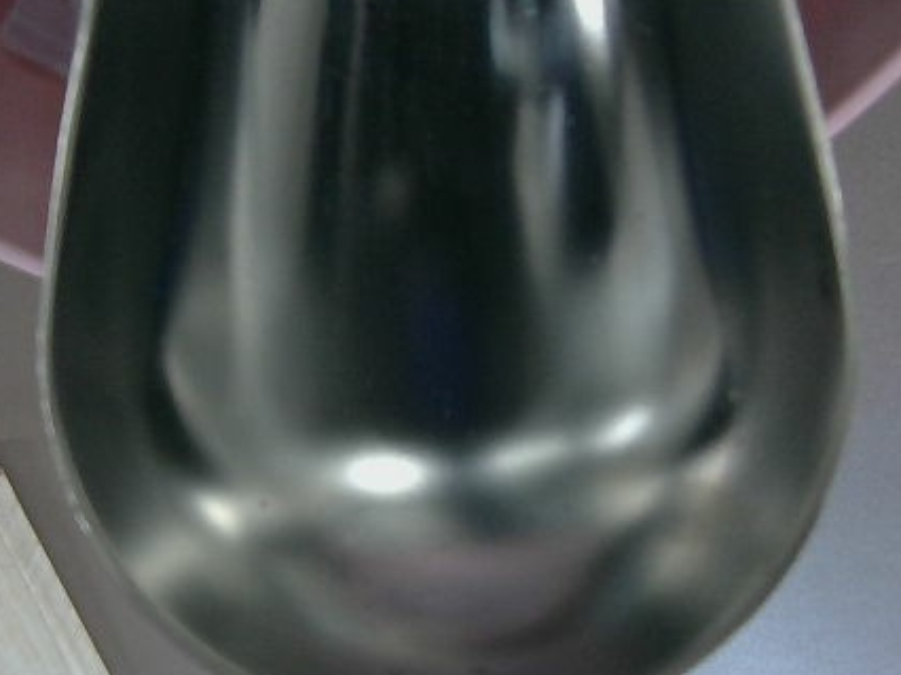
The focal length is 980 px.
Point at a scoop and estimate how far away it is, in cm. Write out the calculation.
Location: (447, 339)
Edge pixels: (43, 365), (847, 365)
Size in pixels = 847 - 43 = 804 px
Real size ≈ 10.8 cm
Distance from the camera = focal length × real size / size in pixels = 980 × 10.8 / 804 = 13.2 cm
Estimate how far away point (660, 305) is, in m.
0.133
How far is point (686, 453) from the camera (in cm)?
13.4
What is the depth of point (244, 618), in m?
0.129
